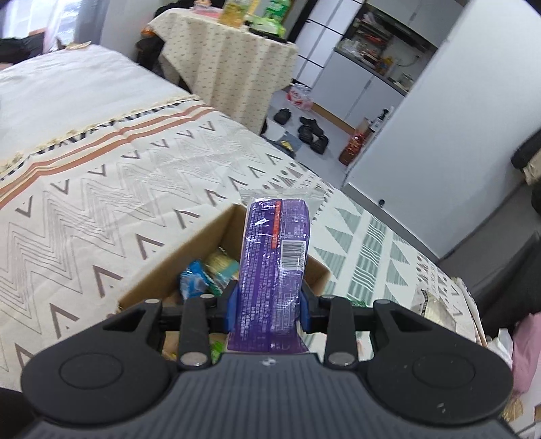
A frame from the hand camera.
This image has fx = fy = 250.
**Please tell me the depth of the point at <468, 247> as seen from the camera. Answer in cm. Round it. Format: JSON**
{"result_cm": 126}

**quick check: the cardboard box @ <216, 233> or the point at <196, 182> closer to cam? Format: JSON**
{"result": "cardboard box @ <216, 233>"}

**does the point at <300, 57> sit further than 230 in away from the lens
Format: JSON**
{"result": false}

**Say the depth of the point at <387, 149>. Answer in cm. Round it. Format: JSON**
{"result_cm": 136}

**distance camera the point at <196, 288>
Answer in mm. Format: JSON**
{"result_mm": 259}

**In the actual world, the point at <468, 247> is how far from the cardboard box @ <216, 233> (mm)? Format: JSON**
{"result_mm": 1679}

